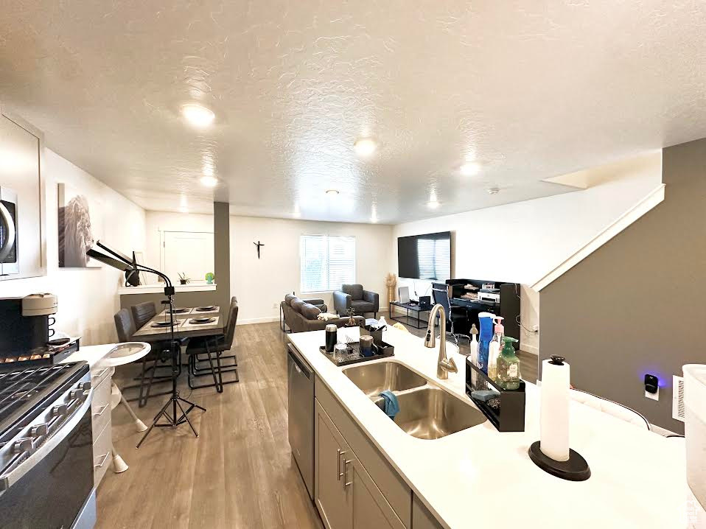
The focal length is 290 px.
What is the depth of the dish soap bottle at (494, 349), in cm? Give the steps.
Edge pixels: (501, 316), (489, 378)
True size ≈ 26.2 cm
Size in pixels = sqrt((501 - 489)^2 + (378 - 316)^2) = 63 px
Distance = focal length * true size / size in pixels = 290 * 26.2 / 63 = 120.6 cm
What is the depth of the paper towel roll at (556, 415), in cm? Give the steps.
Edge pixels: (557, 357), (556, 461)
True size ≈ 33.0 cm
Size in pixels = sqrt((557 - 556)^2 + (461 - 357)^2) = 104 px
Distance = focal length * true size / size in pixels = 290 * 33.0 / 104 = 92.0 cm
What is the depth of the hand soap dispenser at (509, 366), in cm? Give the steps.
Edge pixels: (511, 337), (507, 390)
True size ≈ 20.5 cm
Size in pixels = sqrt((511 - 507)^2 + (390 - 337)^2) = 53 px
Distance = focal length * true size / size in pixels = 290 * 20.5 / 53 = 112.2 cm
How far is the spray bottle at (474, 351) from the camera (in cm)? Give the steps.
Edge pixels: (474, 324), (474, 386)
True size ≈ 30.5 cm
Size in pixels = 386 - 324 = 62 px
Distance = focal length * true size / size in pixels = 290 * 30.5 / 62 = 142.7 cm
